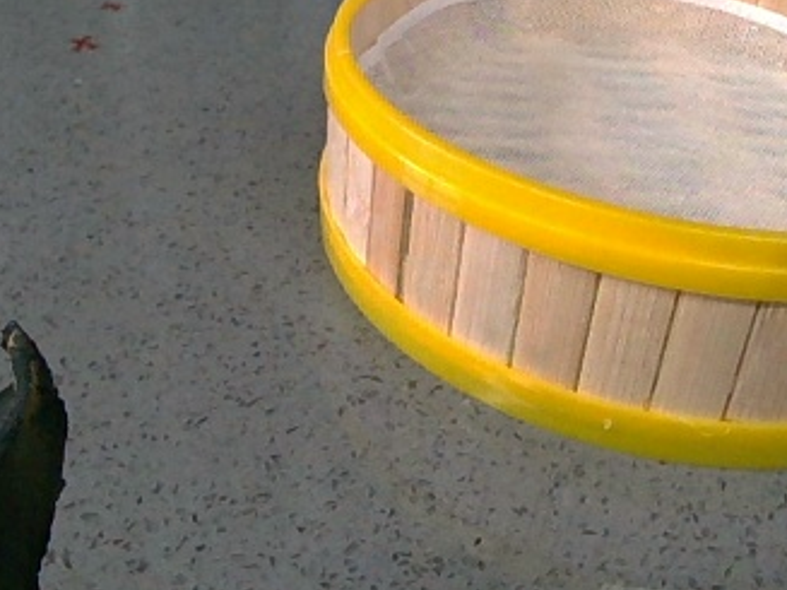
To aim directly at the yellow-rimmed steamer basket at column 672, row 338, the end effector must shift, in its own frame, down.
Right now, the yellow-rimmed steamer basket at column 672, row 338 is 13.1 centimeters from the gripper tips.
